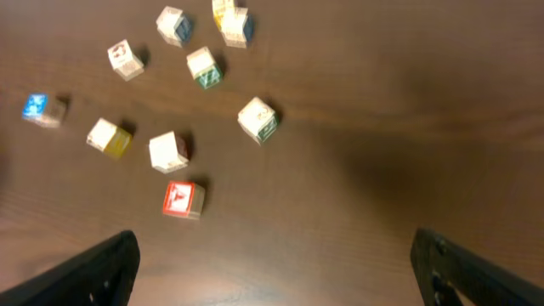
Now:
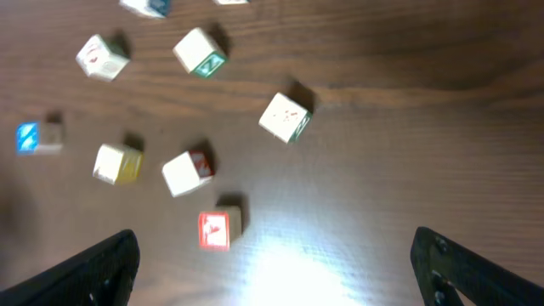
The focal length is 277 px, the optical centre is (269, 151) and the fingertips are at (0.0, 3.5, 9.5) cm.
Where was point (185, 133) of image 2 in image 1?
[174, 125]
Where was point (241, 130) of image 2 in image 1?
[221, 128]
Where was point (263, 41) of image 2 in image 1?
[252, 68]
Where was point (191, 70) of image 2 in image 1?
[195, 76]
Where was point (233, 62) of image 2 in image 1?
[227, 79]
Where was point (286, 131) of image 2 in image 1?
[256, 126]
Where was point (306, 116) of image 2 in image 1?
[273, 118]
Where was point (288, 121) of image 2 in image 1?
[260, 119]
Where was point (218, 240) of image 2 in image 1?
[180, 207]
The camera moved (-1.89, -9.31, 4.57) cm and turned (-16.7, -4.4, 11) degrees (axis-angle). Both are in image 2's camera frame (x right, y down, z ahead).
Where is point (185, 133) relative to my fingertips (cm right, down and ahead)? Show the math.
Same point in image 1: (174, 125)
Lens distortion: small
Without the rotation = (174, 125) rotated by (16.7, 4.4, -11) degrees = (181, 59)
Parallax in y = 59 − 133 = -74 px
Pixels from centre = 59 − 151 = -92 px
Depth = (focal length × move down − pixels from centre × move ahead) ÷ parallax = (277 × (-9.31) − (-92) × 4.57) ÷ (-74) = (-2578.87 − (-420.44)) ÷ (-74) = -2158.43 ÷ (-74) = 29.2 cm
Right of the camera = (x − centre x) × depth ÷ focal length = (185 − 269) × 29.2 ÷ 277 = -8.9 cm
Down from the camera = (y − centre y) × depth ÷ focal length = (133 − 151) × 29.2 ÷ 277 = -1.9 cm
Offset = (right, down, depth) − fingertips = (-8.9, -1.9, 29.2) − (0.0, 3.5, 9.5) = (-8.9, -5.4, 19.7) cm
If I closed now, would that point be between the fingertips? no
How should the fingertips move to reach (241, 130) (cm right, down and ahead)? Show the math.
Same point in image 1: (221, 128)
Lens distortion: small
Without the rotation = (221, 128) rotated by (16.7, 4.4, -11) degrees = (229, 52)
Parallax in y = 52 − 130 = -78 px
Pixels from centre = 52 − 151 = -99 px
Depth = (focal length × move down − pixels from centre × move ahead) ÷ parallax = (277 × (-9.31) − (-99) × 4.57) ÷ (-78) = (-2578.87 − (-452.43)) ÷ (-78) = -2126.44 ÷ (-78) = 27.3 cm
Right of the camera = (x − centre x) × depth ÷ focal length = (241 − 269) × 27.3 ÷ 277 = -2.8 cm
Down from the camera = (y − centre y) × depth ÷ focal length = (130 − 151) × 27.3 ÷ 277 = -2.1 cm
Offset = (right, down, depth) − fingertips = (-2.8, -2.1, 27.3) − (0.0, 3.5, 9.5) = (-2.8, -5.6, 17.8) cm
If I closed now, would that point be between the fingertips? no
